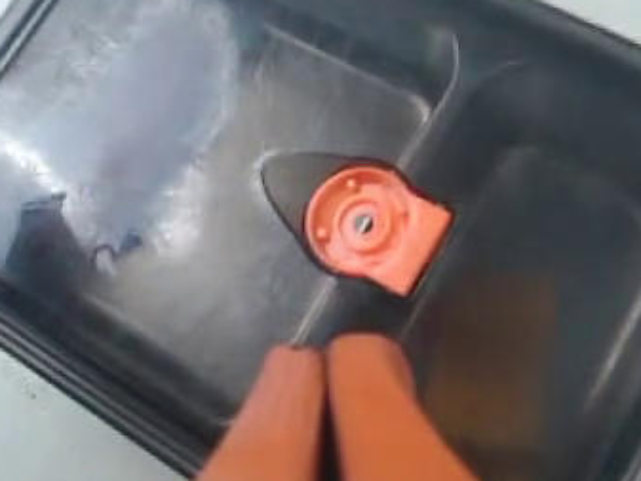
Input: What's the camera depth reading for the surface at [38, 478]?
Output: about 12.2 inches
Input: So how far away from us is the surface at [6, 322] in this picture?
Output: about 9.6 inches
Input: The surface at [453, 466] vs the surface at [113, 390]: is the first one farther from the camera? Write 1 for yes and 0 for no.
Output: 0
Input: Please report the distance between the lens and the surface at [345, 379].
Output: about 4.2 inches
